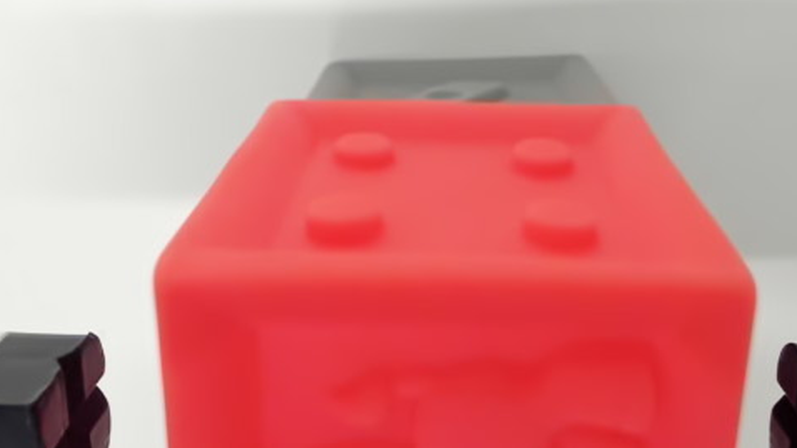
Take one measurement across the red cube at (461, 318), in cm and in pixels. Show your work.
Real span ≈ 5.5 cm
Edges: (159, 318), (751, 318)
Span in the image = 751 - 159 = 592 px
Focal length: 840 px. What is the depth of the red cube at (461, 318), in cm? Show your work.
Distance = focal length * real span / span in the image = 840 * 5.5 / 592 = 7.8 cm
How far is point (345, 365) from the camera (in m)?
0.081
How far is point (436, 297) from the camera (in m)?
0.079
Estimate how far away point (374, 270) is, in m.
0.080
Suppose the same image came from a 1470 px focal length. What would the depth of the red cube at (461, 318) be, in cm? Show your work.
Distance = focal length * real span / span in the image = 1470 * 5.5 / 592 = 13.7 cm
